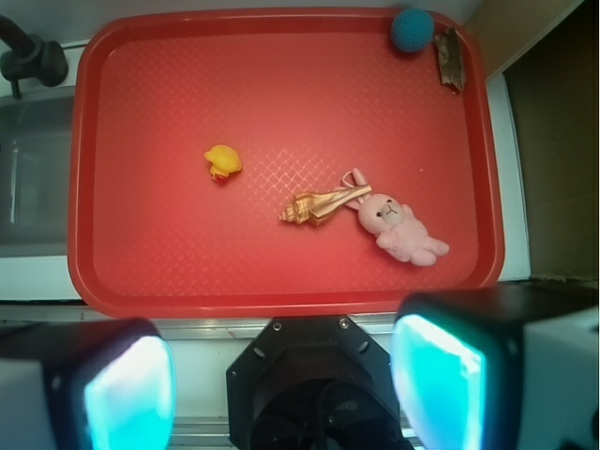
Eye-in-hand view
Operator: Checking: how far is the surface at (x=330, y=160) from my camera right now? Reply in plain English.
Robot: About 11.8 inches.
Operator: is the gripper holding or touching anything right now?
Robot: no, the gripper isn't holding or touching anything.
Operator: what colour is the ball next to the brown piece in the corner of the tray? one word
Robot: blue
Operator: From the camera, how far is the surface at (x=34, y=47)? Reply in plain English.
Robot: Depth: 10.9 inches.
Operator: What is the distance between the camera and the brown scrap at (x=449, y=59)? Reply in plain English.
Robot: The camera is 11.4 inches from the brown scrap at (x=449, y=59).
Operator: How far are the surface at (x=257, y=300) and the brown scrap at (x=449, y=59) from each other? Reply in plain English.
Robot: 11.7 inches
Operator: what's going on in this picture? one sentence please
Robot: a gripper is over a red tray with a pink bunny toy, a gold shell-shaped ornament, a small yellow and red toy, a blue ball and a brown scrap, with a sink off to the left.
